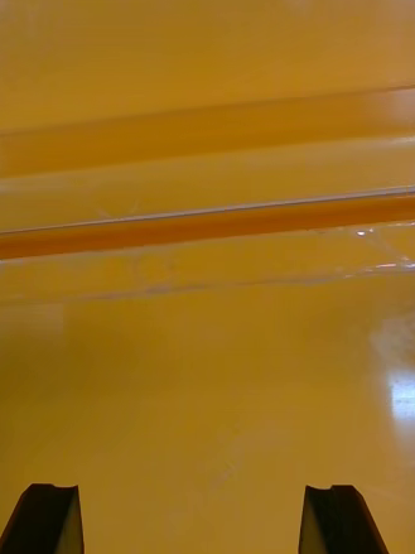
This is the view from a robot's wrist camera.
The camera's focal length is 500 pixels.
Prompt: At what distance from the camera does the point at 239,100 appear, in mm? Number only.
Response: 183

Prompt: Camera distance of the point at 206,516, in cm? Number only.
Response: 27.1

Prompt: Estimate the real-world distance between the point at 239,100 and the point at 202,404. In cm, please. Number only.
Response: 14.0

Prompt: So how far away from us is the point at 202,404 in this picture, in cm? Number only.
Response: 24.1

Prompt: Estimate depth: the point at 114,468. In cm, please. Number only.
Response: 25.6

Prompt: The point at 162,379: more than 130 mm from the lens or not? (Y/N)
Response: Y

